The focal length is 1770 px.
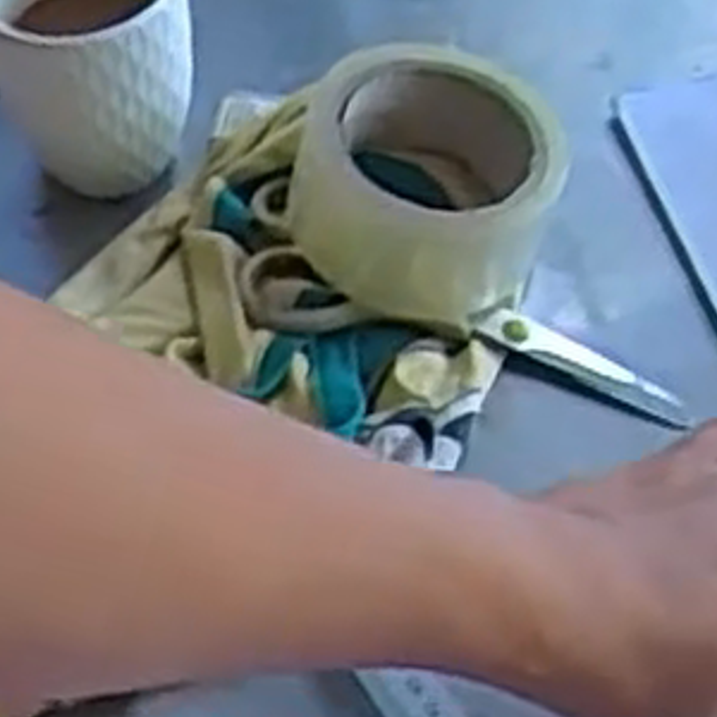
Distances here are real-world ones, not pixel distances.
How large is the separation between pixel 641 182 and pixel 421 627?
37.0 cm

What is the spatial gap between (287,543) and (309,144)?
32.5 centimetres

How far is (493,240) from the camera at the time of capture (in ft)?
2.151

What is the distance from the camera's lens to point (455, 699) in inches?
22.66

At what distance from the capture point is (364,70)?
70.7 centimetres

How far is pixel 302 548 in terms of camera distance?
0.400 meters

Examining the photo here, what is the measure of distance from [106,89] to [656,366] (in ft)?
0.768

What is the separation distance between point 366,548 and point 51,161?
1.221ft

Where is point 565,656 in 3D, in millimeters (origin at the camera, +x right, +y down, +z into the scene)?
(54, 78, 465)

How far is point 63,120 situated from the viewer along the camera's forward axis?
0.702m

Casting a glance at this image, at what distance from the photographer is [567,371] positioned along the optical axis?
68.1cm

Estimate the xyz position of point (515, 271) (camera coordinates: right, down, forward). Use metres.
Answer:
(0.060, -0.033, 0.687)

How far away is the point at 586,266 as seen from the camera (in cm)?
73.5

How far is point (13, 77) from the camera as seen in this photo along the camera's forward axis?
0.692 metres

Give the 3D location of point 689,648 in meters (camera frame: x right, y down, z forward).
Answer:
(0.093, 0.082, 0.502)

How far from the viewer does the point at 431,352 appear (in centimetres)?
68.2

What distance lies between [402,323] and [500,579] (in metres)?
0.257
